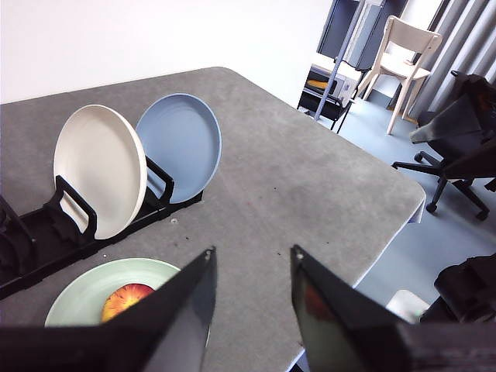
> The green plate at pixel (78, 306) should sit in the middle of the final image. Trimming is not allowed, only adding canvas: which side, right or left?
Left.
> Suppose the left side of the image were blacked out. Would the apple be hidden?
Yes.
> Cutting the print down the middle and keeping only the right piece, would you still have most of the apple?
No.
